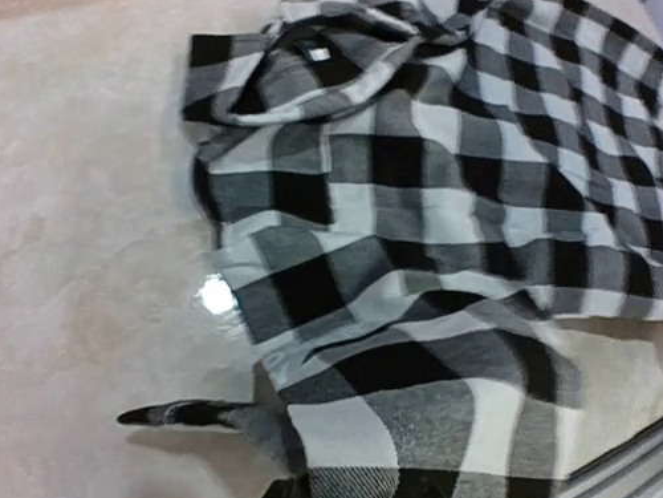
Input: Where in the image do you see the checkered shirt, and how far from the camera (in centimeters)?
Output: column 462, row 221, 31.2 cm
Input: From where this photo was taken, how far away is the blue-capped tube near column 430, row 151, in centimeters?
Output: This image doesn't seem to have a blue-capped tube in it.
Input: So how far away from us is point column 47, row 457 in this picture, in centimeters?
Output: Looking through the camera, point column 47, row 457 is about 20.3 cm away.
